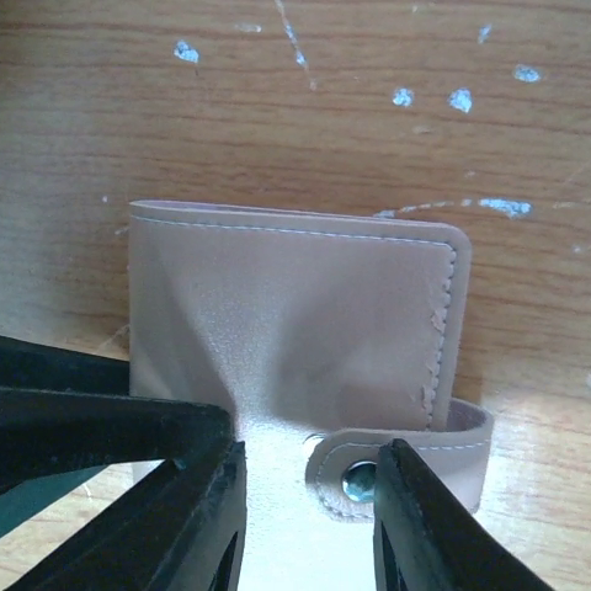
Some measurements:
Question: For a straight-on approach to the card holder located at x=313, y=325, what lateral and vertical repositioning does the gripper need first, in centimetres? Return JSON. Use signs: + is right and down.
Answer: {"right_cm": -0.1, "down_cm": -2.0}

Question: how far till the fingertips are even with the card holder located at x=313, y=325
Use centimetres. Return JSON.
Answer: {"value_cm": 1.7}

